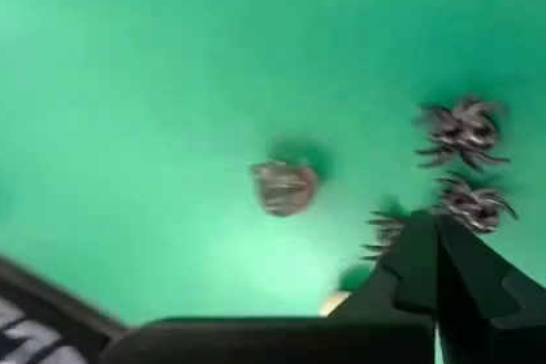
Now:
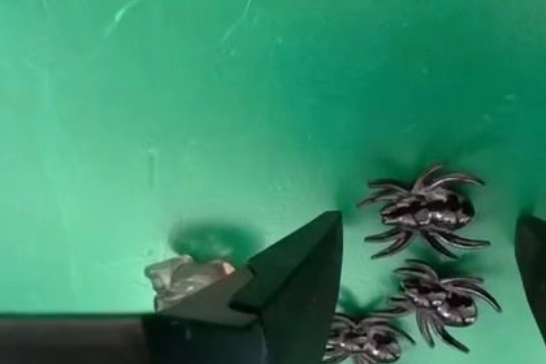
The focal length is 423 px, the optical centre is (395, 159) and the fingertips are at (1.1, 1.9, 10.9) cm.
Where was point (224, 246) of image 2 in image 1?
[308, 159]
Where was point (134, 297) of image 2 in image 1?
[239, 187]
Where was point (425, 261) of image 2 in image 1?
[459, 174]
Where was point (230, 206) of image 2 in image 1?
[310, 124]
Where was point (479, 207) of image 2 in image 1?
[504, 131]
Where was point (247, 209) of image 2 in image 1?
[323, 128]
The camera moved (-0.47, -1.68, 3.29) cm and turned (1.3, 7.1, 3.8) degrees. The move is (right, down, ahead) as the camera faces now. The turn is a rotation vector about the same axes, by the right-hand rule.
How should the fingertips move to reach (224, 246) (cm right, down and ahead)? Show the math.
Same point in image 1: (308, 159)
Lens distortion: small
Corrected for the turn = (308, 159) rotated by (-1.3, -7.1, -3.8) degrees = (252, 177)
Disparity in y = 177 - 246 = -69 px
Pixels from centre = 177 - 159 = 18 px
Depth = (focal length × move down - pixels from centre × move ahead) / disparity = (423 × (-1.68) - 18 × 3.29) / (-69) = (-710.64 - 59.22) / (-69) = -769.86 / (-69) = 11.2 cm
Right of the camera = (x - centre x) × depth / focal length = (224 - 395) × 11.2 / 423 = -4.5 cm
Down from the camera = (y - centre y) × depth / focal length = (246 - 159) × 11.2 / 423 = 2.3 cm
From the fingertips = (right, down, depth) - fingertips = (-4.5, 2.3, 11.2) - (1.1, 1.9, 10.9) = (-5.6, 0.4, 0.3) cm
Between the fingers? no
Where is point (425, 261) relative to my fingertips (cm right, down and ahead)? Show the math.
Same point in image 1: (459, 174)
Lens distortion: small
Corrected for the turn = (459, 174) rotated by (-1.3, -7.1, -3.8) degrees = (407, 181)
Disparity in y = 181 - 261 = -80 px
Pixels from centre = 181 - 159 = 22 px
Depth = (focal length × move down - pixels from centre × move ahead) / disparity = (423 × (-1.68) - 22 × 3.29) / (-80) = (-710.64 - 72.38) / (-80) = -783.02 / (-80) = 9.8 cm
Right of the camera = (x - centre x) × depth / focal length = (425 - 395) × 9.8 / 423 = 0.7 cm
Down from the camera = (y - centre y) × depth / focal length = (261 - 159) × 9.8 / 423 = 2.4 cm
From the fingertips = (right, down, depth) - fingertips = (0.7, 2.4, 9.8) - (1.1, 1.9, 10.9) = (-0.4, 0.5, -1.1) cm
Between the fingers? yes
